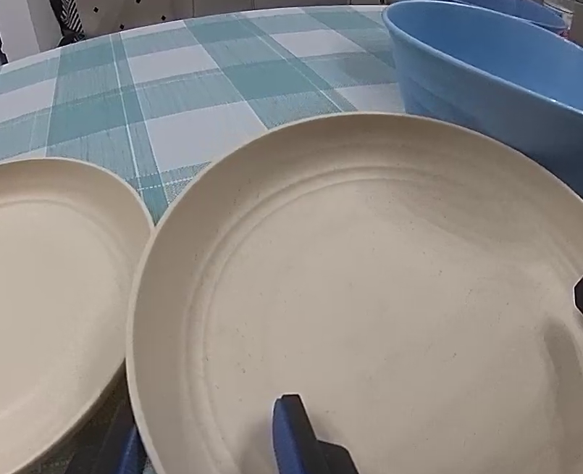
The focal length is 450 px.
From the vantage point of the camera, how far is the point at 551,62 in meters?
0.263

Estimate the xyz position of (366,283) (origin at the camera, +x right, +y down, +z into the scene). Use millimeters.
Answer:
(30, 17, 173)

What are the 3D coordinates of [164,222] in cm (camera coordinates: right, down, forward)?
(-4.2, -0.5, 14.3)

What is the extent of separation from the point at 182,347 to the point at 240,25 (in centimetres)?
44.4

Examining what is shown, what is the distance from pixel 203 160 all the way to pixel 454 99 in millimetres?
151

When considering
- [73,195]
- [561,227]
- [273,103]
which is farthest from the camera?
[273,103]

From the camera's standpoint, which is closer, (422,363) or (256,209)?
(422,363)

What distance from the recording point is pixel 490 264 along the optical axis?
18.5 cm

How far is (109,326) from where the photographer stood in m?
0.168

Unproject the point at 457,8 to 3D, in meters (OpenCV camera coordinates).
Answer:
(0.123, -0.164, 0.273)

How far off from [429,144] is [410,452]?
13.5 centimetres

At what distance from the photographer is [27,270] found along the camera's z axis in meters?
0.189

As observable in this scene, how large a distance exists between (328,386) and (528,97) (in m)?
0.141

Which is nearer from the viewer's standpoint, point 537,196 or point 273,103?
point 537,196

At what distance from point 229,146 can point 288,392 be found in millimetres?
181

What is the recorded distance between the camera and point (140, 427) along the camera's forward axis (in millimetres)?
95

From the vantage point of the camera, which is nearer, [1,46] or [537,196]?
[537,196]

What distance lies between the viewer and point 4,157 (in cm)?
27.7

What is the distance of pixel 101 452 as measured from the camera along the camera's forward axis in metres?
0.081

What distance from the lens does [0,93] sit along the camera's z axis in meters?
0.373

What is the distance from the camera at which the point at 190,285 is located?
0.149 m

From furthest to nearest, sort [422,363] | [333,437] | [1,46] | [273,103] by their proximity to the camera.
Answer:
1. [1,46]
2. [273,103]
3. [422,363]
4. [333,437]

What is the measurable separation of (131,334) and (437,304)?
117 mm
